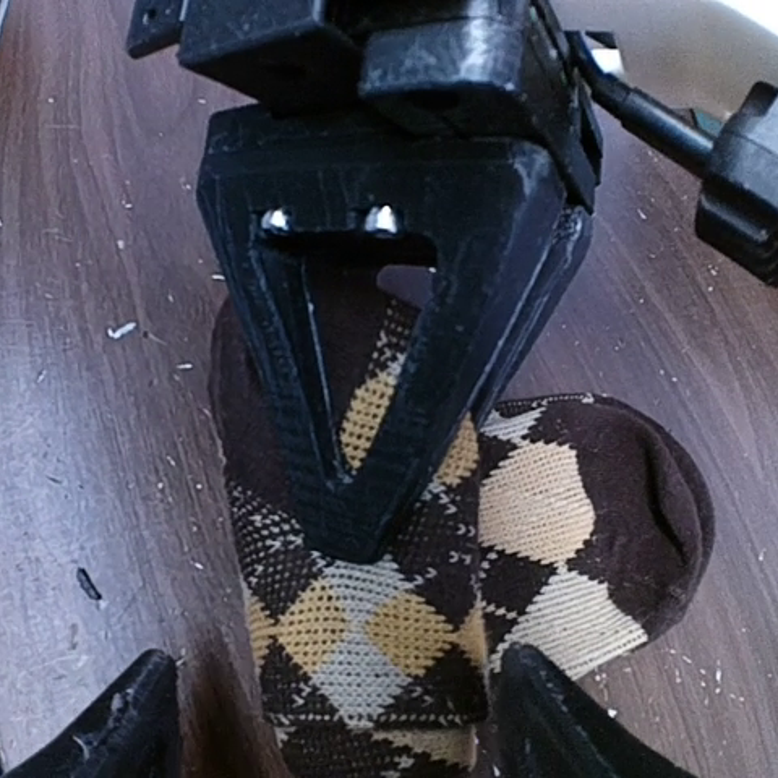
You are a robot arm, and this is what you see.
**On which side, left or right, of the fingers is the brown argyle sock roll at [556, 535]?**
right

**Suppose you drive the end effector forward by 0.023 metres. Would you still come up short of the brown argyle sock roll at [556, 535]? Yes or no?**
yes

